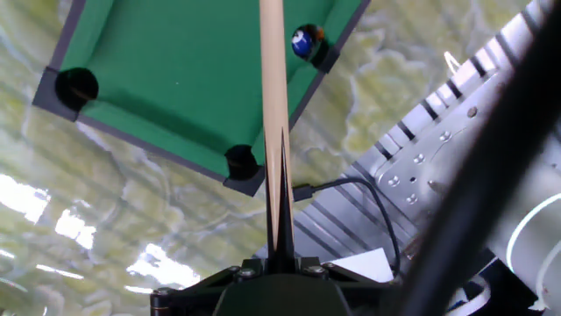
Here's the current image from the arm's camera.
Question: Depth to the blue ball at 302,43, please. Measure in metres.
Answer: About 0.409 metres.

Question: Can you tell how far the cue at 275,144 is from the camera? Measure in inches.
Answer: Close to 6.6 inches.

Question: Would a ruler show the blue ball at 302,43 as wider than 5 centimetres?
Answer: No.

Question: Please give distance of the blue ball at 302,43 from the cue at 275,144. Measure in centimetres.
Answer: Straight line: 26.7 centimetres.

